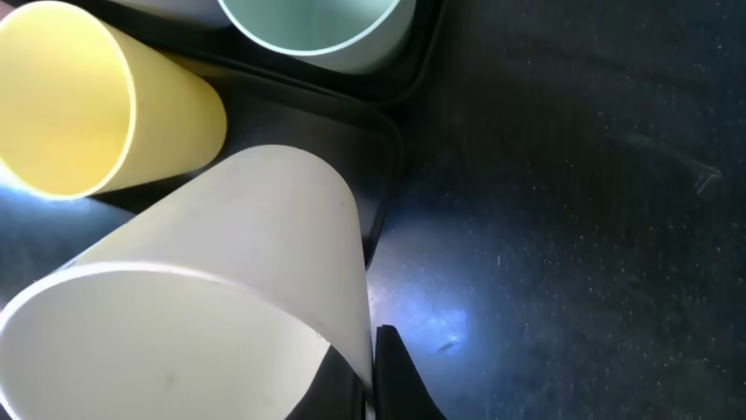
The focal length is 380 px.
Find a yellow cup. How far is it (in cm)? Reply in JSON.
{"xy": [106, 117], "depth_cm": 18.0}
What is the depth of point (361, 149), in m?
0.206
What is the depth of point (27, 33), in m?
0.146
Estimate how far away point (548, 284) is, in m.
0.205
